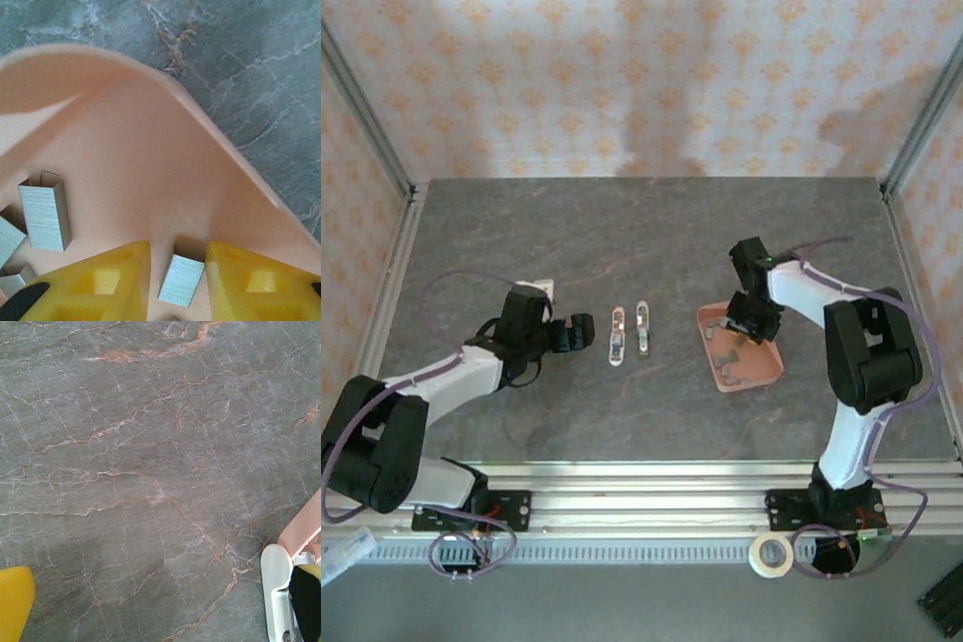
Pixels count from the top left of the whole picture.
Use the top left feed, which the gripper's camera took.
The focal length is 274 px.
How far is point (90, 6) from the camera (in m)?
0.072
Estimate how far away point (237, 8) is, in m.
0.069
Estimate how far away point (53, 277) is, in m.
0.066
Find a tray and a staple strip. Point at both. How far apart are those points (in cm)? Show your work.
Tray: at (162, 153), depth ≈ 8.6 cm
Staple strip: at (182, 280), depth ≈ 9.7 cm
Difference in the image plane ≈ 4.6 cm
Depth difference = 9.7 - 8.6 = 1.1 cm
Total distance = √(difference in the image plane² + depth difference²) = √(4.6² + 1.1²) = 4.7 cm
